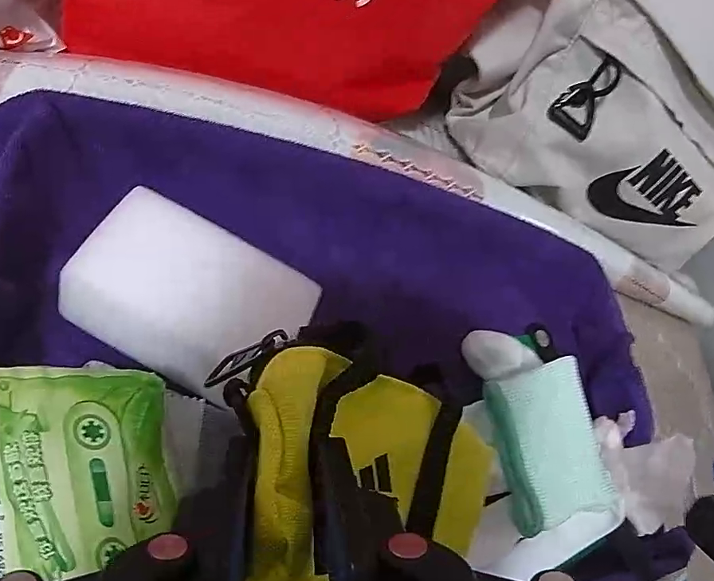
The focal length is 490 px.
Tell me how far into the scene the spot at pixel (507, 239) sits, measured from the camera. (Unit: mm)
About 268 mm

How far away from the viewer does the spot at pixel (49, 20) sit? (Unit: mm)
About 211 mm

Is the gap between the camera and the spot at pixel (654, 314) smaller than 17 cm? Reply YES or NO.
NO

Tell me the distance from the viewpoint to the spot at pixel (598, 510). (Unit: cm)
About 18.1 cm

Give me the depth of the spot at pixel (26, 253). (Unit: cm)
About 13.9 cm

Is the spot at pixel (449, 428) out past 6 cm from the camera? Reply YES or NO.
YES

